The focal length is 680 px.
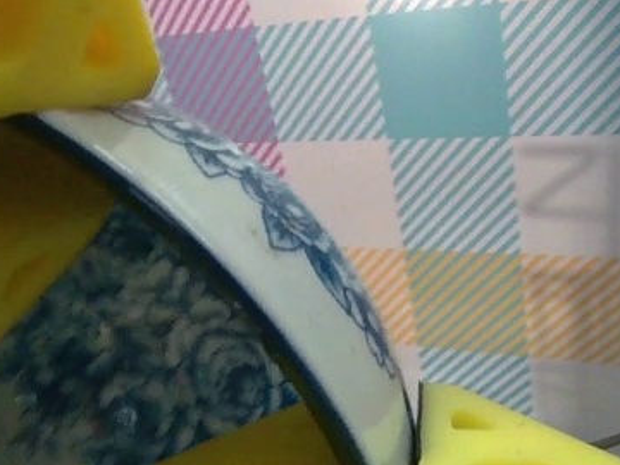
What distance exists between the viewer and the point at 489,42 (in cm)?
40.7

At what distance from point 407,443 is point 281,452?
0.044ft

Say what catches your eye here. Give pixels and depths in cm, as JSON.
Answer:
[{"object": "bowl", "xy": [278, 241], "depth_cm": 7.3}]

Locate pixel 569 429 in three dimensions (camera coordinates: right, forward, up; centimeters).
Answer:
(20.0, 51.7, -15.2)

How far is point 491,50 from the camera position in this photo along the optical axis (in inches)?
16.12

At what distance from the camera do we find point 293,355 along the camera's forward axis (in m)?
0.064

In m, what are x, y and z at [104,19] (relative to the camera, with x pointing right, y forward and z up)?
(-0.016, 0.055, 0.017)

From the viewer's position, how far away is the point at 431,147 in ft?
1.506

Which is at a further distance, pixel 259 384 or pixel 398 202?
pixel 398 202

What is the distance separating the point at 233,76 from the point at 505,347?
28.7 cm

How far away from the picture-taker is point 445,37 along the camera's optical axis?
0.419 metres

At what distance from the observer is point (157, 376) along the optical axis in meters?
0.142

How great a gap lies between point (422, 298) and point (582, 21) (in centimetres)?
23.8

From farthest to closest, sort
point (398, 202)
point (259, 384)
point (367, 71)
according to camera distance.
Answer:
1. point (398, 202)
2. point (367, 71)
3. point (259, 384)

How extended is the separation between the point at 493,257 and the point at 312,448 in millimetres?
425

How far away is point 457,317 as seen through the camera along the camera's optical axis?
516 mm

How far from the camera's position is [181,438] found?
0.463 ft

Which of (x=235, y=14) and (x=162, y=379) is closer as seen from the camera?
(x=162, y=379)
